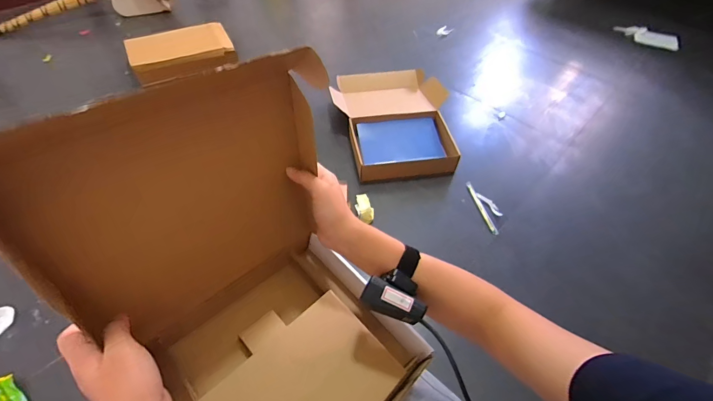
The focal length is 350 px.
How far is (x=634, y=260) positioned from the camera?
1.053 meters

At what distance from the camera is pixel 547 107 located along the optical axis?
148.0cm

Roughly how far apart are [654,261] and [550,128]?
63.4 centimetres

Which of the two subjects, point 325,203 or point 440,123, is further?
point 440,123

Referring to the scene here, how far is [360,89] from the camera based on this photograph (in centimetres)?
153.0

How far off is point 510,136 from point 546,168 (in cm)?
22.1

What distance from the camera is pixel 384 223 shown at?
3.760ft

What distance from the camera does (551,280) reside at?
3.596 feet

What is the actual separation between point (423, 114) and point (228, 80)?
1.064 metres

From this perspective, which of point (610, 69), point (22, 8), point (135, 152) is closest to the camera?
point (135, 152)

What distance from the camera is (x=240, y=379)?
1.243 ft

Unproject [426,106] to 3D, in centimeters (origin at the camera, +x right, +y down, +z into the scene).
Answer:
(28.6, -38.7, 141.7)

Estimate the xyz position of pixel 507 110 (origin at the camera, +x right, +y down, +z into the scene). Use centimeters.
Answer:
(65.4, -39.2, 149.6)

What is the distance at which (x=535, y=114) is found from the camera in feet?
4.782

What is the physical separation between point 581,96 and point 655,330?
3.396 feet

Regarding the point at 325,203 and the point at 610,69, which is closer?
the point at 325,203

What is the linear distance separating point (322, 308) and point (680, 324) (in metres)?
1.169

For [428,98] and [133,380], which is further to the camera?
[428,98]

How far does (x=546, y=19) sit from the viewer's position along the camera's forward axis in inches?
79.47

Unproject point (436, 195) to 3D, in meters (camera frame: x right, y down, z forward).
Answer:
(0.278, -0.017, 1.204)

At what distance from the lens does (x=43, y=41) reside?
1.872 meters

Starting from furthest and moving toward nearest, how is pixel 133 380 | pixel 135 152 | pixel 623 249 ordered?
pixel 623 249
pixel 135 152
pixel 133 380

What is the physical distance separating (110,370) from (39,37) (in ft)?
7.871
